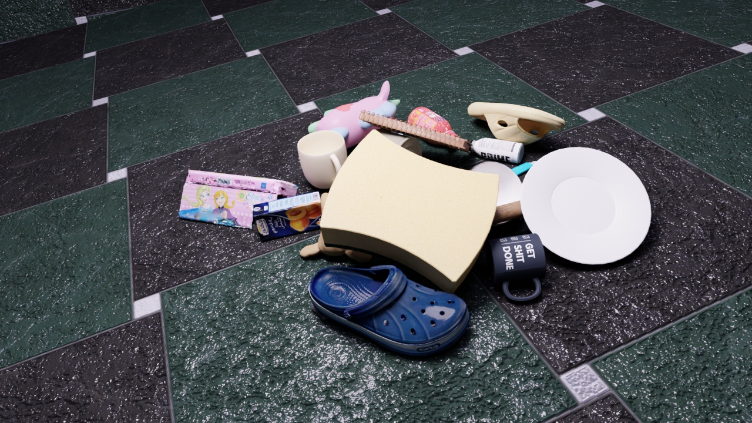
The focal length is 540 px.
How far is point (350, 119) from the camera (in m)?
1.149
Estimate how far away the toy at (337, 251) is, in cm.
95.2
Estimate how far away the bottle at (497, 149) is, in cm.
111.9
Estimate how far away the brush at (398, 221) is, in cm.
85.6
